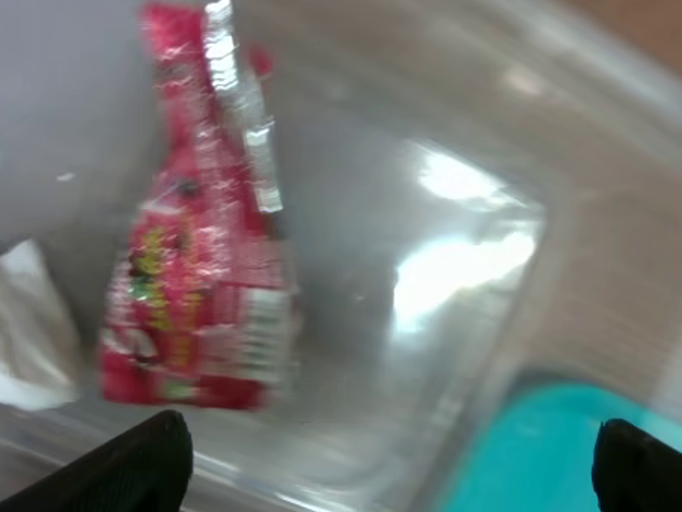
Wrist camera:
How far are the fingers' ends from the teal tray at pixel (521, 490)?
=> ~159 millimeters.
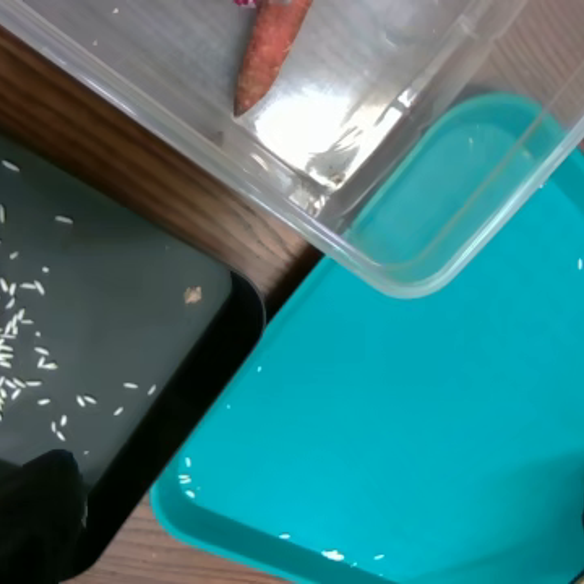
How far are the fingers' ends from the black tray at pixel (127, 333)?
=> ~189 millimeters.
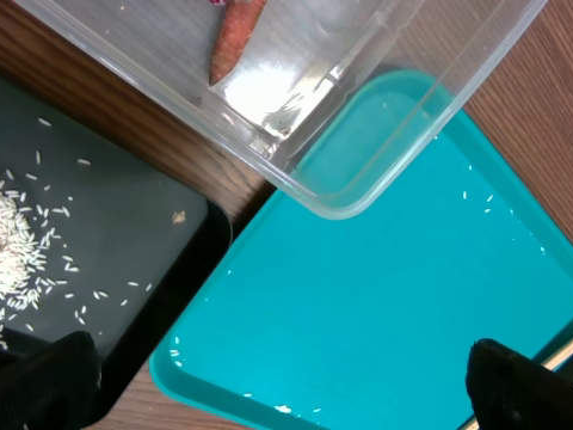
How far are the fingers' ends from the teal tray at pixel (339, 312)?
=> ~245 millimeters.
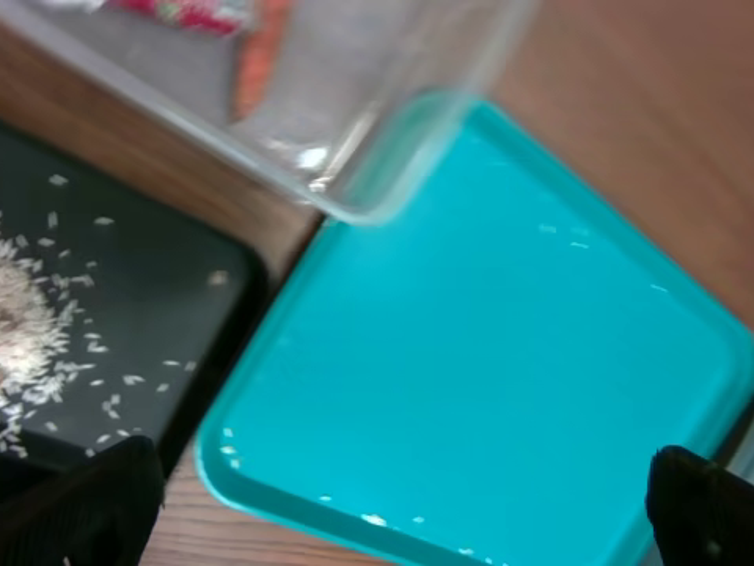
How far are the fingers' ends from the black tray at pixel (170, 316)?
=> ~243 millimeters.
